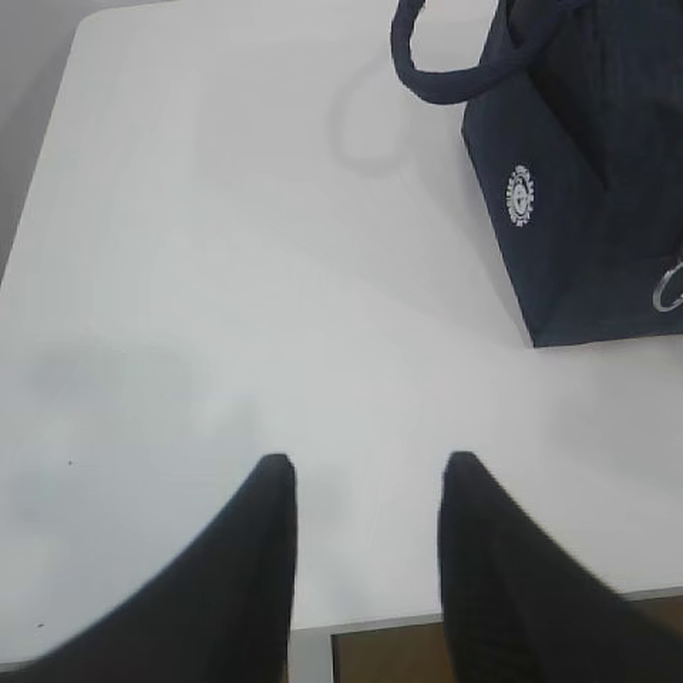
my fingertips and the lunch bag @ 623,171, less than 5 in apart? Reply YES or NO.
NO
